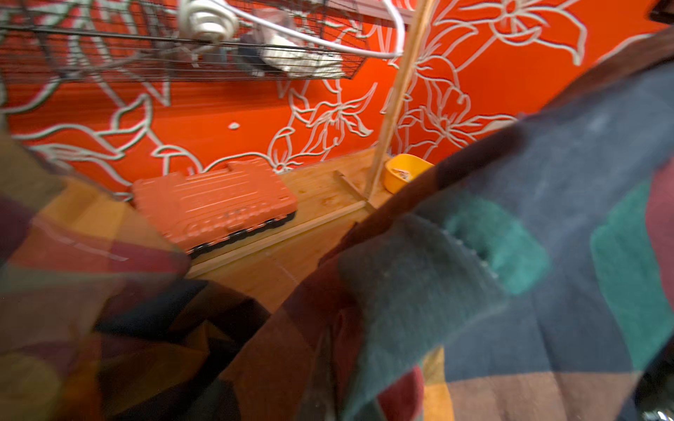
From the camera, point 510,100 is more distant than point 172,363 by 45.3 cm.
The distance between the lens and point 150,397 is 16.8 cm.
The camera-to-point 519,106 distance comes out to 63.2 cm.
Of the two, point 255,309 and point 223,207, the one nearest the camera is point 255,309.
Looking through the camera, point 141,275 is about 17.7 cm away.
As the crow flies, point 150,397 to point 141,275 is 8.1 cm.
